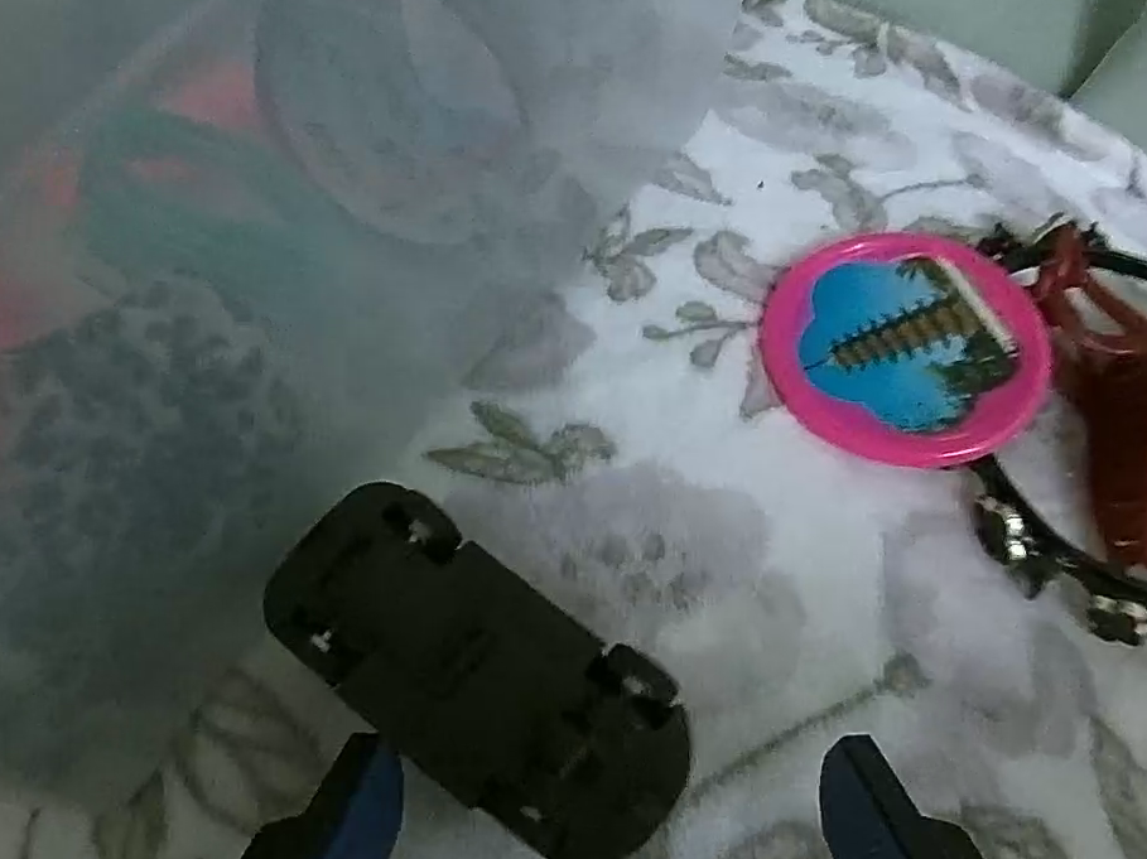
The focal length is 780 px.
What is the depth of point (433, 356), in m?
0.150
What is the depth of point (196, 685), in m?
0.127
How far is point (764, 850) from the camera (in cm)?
13.1
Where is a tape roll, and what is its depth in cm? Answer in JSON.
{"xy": [395, 86], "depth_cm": 8.4}
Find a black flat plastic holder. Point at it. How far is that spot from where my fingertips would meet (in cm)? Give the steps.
Where the fingertips would meet: pixel (603, 748), depth ~ 13.1 cm
Black flat plastic holder: pixel (482, 677), depth ~ 11.6 cm
Ahead = object depth - fingertip depth = 11.6 - 13.1 = -1.5 cm
Right of the fingertips ~ -1.8 cm
Down from the fingertips ~ -1.5 cm
Total distance = sqrt(ahead**2 + right**2 + down**2) = sqrt((-1.5)**2 + (-1.8)**2 + (-1.5)**2) = 2.8 cm
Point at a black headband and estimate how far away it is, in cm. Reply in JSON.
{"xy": [1131, 607], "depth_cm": 14.5}
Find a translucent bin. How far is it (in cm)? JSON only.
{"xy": [14, 210], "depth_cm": 4.5}
